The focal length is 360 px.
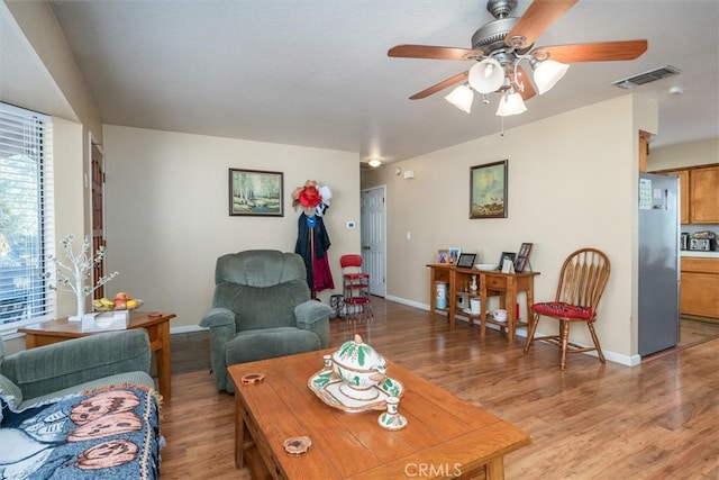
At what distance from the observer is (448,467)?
1072mm

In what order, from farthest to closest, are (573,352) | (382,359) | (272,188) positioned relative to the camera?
1. (272,188)
2. (573,352)
3. (382,359)

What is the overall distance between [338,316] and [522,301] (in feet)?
7.50

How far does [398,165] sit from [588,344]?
3.68 meters

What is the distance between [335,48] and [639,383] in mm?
3203

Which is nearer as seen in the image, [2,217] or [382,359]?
[382,359]

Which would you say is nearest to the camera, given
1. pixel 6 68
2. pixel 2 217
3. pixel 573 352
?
pixel 6 68

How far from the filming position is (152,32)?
205cm

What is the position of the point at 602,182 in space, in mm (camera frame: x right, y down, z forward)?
(2190, -516, 3268)

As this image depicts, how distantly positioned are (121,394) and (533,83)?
3.27 m

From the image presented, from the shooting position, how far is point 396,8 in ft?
5.98

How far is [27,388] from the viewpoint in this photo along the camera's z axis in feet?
5.13

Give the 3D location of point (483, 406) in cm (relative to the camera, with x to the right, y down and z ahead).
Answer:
(80, 108, 235)

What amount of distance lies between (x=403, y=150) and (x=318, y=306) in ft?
10.2

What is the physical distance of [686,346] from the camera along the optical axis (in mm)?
3580

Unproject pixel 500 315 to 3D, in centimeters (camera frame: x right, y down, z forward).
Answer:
(153, 81, 393)

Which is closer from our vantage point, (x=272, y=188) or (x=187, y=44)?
(x=187, y=44)

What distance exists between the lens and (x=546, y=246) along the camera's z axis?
3773 millimetres

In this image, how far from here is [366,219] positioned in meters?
6.90

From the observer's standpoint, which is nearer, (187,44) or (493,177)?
(187,44)

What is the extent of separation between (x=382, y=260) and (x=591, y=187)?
359 centimetres

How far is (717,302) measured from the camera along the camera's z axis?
4395 mm

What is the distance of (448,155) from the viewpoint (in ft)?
16.2
